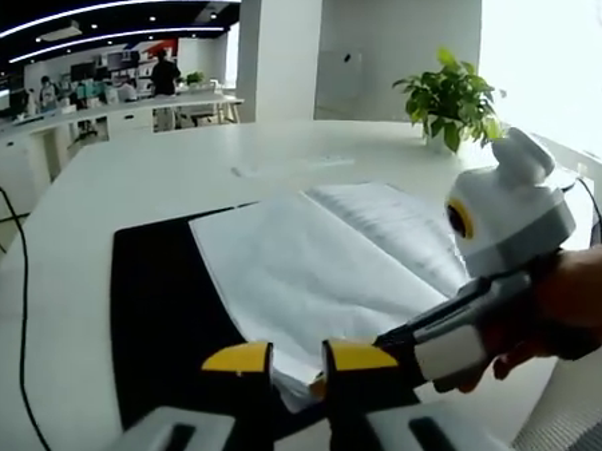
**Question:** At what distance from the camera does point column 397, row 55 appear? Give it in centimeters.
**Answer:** From the lens, point column 397, row 55 is about 254.6 cm away.

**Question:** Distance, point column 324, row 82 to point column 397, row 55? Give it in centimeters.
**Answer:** The actual distance between point column 324, row 82 and point column 397, row 55 is close to 115.3 cm.

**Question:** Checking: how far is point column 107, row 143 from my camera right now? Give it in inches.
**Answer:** From the viewpoint of this photo, point column 107, row 143 is 31.5 in away.

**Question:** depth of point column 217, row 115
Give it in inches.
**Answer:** In camera coordinates, point column 217, row 115 has a depth of 133.5 in.

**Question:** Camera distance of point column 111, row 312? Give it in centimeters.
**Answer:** Looking through the camera, point column 111, row 312 is about 21.4 cm away.

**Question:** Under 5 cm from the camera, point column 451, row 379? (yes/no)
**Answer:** No.

